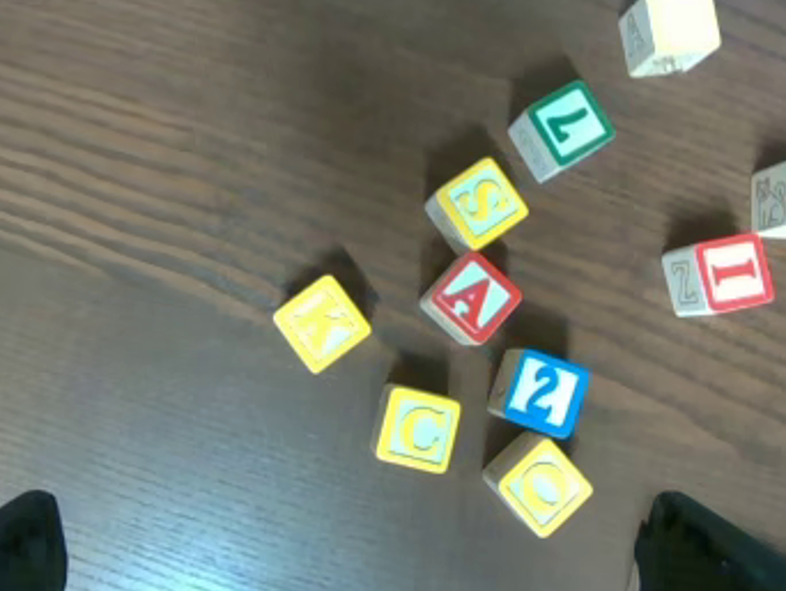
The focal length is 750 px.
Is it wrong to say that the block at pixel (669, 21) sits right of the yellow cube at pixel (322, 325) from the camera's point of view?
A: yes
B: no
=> B
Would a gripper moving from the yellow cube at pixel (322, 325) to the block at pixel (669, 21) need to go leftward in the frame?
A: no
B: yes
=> A
